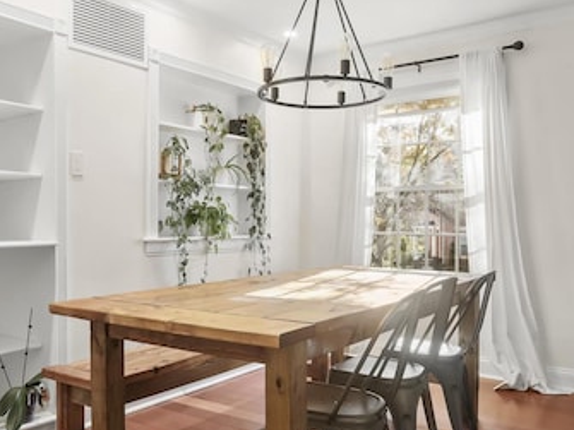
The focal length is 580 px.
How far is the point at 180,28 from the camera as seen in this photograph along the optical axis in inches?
154

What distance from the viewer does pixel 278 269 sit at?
188 inches

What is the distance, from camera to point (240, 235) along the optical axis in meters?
4.55

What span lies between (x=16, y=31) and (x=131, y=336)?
1.91 metres

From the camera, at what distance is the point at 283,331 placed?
1634 mm

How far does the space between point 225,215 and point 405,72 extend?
1.90 meters

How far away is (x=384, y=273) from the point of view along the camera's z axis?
3.43 m

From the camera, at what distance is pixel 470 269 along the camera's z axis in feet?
14.0

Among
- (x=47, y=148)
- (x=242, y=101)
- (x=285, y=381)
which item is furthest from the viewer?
(x=242, y=101)

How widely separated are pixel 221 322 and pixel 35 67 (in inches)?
82.9

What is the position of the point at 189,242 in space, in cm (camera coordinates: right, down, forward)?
(-67, 19, 390)

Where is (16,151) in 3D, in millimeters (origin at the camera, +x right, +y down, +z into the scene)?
(-1515, -353, 3182)

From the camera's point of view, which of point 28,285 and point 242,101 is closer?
point 28,285

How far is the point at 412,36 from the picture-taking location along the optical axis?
4622 millimetres

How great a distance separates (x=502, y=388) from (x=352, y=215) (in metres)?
1.72

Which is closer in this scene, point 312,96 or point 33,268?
point 33,268

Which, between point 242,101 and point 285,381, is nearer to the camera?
point 285,381

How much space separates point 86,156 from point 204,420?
163 centimetres

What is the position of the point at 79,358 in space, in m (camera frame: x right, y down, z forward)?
(-1.17, 0.81, 3.18)

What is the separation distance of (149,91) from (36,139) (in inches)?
32.6

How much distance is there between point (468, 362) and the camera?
3.24m

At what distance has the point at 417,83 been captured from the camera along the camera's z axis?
4638 mm

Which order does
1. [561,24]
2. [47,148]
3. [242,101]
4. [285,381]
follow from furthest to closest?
[242,101]
[561,24]
[47,148]
[285,381]
